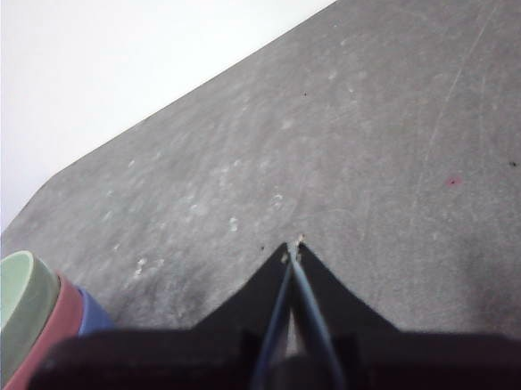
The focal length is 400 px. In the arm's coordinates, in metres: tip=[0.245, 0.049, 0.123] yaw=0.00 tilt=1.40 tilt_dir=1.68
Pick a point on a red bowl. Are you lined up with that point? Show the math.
Red bowl: pixel (62, 325)
Where the gripper would land if lowered vertically: below the image
Offset right in the image ≈ -0.183 m
Offset up in the image ≈ 0.061 m
Image right, in the arm's axes = (cos(yaw), sin(yaw)) = (cos(0.00), sin(0.00)) = (1.000, 0.000)
Image up, in the arm's axes = (-sin(yaw), cos(yaw)) = (0.000, 1.000)
Move = offset right · image right + offset up · image up = -0.183 · (1.000, 0.000) + 0.061 · (0.000, 1.000) = (-0.183, 0.061) m
Goal = tip + move = (0.245, 0.049) + (-0.183, 0.061) = (0.062, 0.110) m
Distance to move = √((-0.183)² + 0.061²) = 0.193 m
Lined up (within 0.02 m)? 0.193 ≥ 0.02, so no
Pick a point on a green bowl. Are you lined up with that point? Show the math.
Green bowl: pixel (28, 283)
Where the gripper would land if lowered vertically: below the image
Offset right in the image ≈ -0.190 m
Offset up in the image ≈ 0.075 m
Image right, in the arm's axes = (cos(yaw), sin(yaw)) = (cos(0.00), sin(0.00)) = (1.000, 0.000)
Image up, in the arm's axes = (-sin(yaw), cos(yaw)) = (0.000, 1.000)
Move = offset right · image right + offset up · image up = -0.190 · (1.000, 0.000) + 0.075 · (0.000, 1.000) = (-0.190, 0.075) m
Goal = tip + move = (0.245, 0.049) + (-0.190, 0.075) = (0.055, 0.124) m
Distance to move = √((-0.190)² + 0.075²) = 0.204 m
Lined up (within 0.02 m)? 0.204 ≥ 0.02, so no
